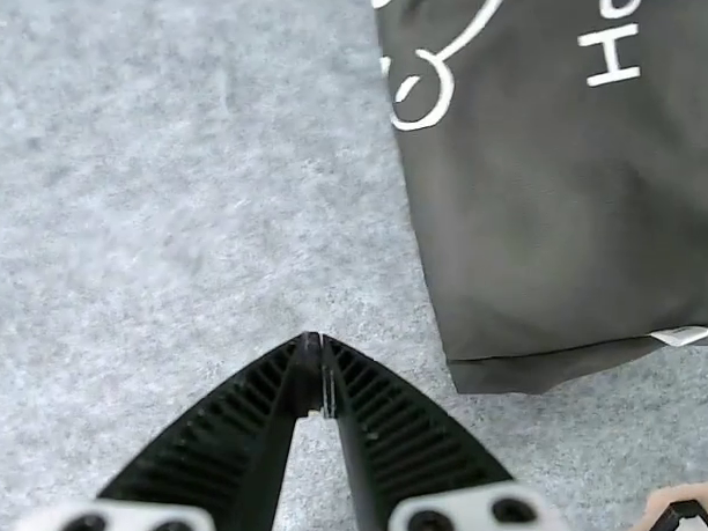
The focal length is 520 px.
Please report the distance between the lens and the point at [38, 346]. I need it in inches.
9.2 in.

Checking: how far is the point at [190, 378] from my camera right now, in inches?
9.5 in.

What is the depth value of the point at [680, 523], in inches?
10.7 in.

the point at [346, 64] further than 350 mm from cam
No.

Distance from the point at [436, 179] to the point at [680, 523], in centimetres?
22.1 cm.

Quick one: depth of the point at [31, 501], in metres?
0.270 m.

